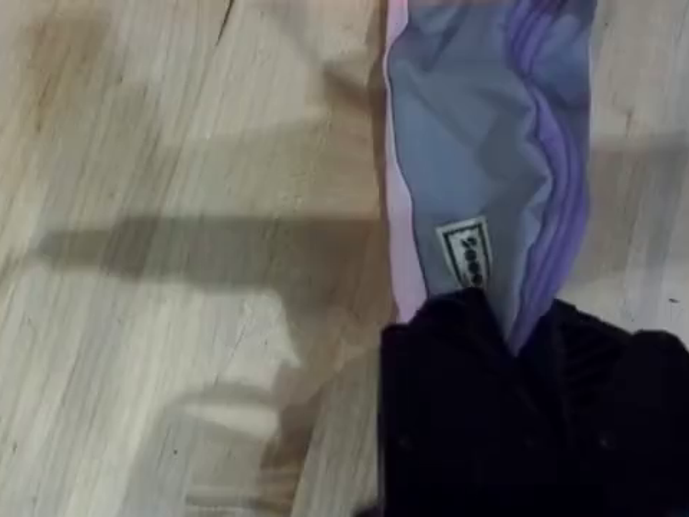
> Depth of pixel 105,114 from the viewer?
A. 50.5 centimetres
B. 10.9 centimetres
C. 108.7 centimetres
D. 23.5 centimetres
D
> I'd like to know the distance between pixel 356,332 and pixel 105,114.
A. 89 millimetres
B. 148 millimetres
B
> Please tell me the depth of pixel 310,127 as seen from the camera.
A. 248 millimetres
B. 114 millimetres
A
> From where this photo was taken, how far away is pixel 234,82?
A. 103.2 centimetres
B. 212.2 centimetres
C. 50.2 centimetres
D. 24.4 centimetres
D
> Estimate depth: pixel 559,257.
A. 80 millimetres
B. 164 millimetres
B
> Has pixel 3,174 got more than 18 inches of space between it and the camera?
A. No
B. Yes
A
